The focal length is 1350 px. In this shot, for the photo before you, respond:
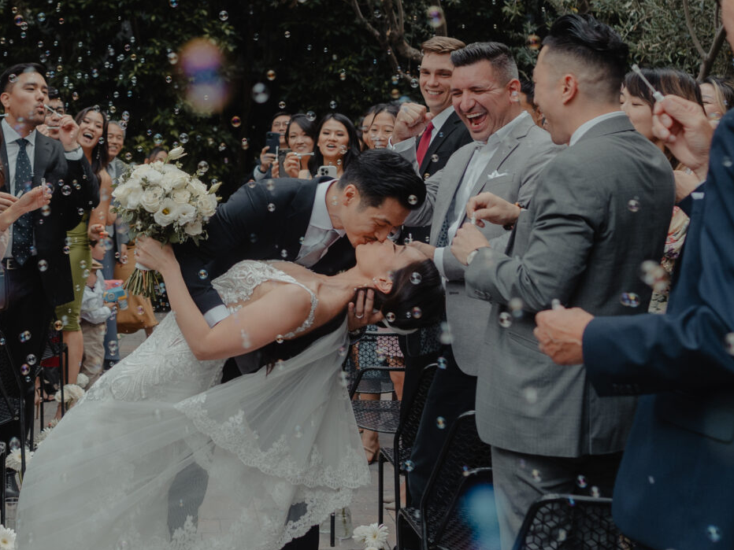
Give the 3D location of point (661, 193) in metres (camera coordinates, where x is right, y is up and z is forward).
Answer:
(0.84, 0.24, 3.92)

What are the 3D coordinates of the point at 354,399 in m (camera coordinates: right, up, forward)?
(-0.08, -0.64, 7.12)

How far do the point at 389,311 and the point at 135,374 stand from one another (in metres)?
0.89

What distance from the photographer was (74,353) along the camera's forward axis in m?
9.48

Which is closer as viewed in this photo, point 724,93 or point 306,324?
point 306,324

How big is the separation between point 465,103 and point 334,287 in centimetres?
115

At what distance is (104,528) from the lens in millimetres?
4390

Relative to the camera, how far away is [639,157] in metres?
3.90

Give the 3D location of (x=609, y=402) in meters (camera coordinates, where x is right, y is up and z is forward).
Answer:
(0.68, -0.35, 3.96)

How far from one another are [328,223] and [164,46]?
463 inches

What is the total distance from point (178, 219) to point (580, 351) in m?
1.83

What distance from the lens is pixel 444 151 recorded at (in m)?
7.53

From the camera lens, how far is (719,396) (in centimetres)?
258

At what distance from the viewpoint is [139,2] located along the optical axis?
1781 cm

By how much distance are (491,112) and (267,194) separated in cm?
100

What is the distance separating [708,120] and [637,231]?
0.42m

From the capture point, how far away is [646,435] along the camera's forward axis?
2.76 metres

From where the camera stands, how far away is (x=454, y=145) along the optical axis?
24.8 feet

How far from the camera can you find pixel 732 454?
2.54 m
